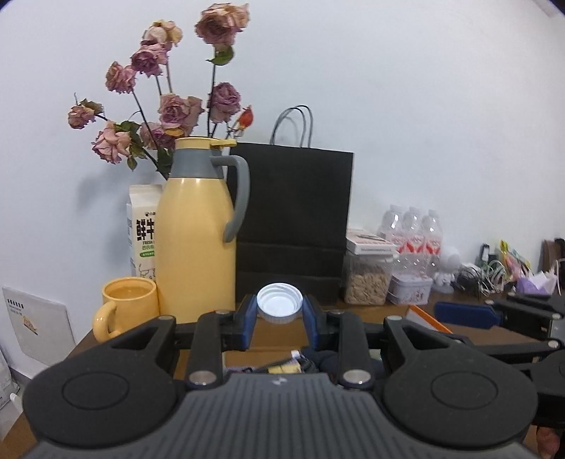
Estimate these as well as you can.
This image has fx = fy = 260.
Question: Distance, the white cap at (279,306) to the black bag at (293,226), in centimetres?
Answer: ~39 centimetres

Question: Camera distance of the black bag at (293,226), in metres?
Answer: ~0.53 metres

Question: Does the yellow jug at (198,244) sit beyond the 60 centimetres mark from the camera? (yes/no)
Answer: No

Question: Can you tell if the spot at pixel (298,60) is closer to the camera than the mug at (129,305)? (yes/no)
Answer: No

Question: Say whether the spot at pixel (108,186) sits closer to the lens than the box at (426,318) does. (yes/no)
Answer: No

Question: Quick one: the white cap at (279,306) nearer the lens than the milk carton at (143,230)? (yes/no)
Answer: Yes

